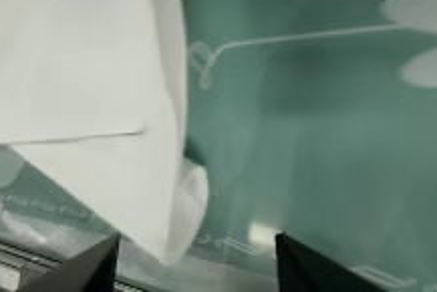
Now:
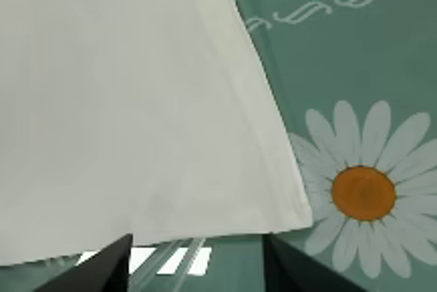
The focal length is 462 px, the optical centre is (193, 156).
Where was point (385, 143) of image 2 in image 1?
out of view
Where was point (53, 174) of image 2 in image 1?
out of view
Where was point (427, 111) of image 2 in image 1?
out of view
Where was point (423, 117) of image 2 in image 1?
out of view
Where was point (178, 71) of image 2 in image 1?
out of view
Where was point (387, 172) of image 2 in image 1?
out of view
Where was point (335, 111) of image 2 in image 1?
out of view
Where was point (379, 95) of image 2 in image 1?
out of view
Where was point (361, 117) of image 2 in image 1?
out of view
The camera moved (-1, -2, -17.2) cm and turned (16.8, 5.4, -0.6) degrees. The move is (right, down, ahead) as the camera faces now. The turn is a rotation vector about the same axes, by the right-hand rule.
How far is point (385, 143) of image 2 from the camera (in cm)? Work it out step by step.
In image 1: out of view, so can't triangulate
Estimated depth ~ 27.3 cm
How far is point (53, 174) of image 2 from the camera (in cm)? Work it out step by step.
In image 1: out of view, so can't triangulate
Estimated depth ~ 41.1 cm
